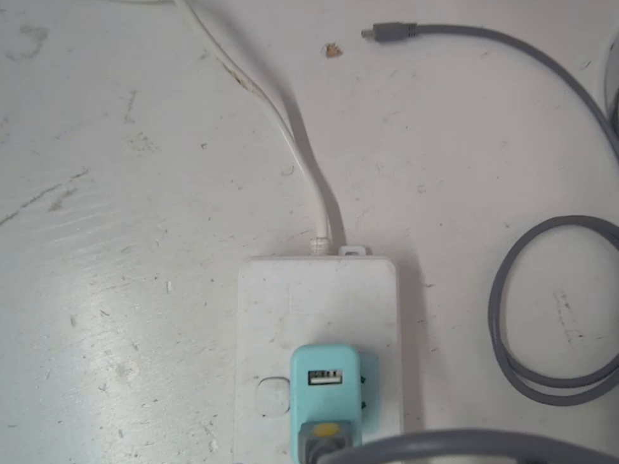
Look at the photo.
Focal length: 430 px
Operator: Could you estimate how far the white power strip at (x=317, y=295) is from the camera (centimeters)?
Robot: 21 cm.
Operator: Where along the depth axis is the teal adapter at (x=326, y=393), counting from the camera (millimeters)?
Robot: 170 mm.
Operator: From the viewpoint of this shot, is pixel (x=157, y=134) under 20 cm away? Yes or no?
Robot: No.
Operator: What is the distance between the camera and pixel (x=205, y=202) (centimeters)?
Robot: 25 cm.
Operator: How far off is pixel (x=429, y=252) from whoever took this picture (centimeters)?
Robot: 24 cm.
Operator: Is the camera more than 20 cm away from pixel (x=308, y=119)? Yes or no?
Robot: Yes.
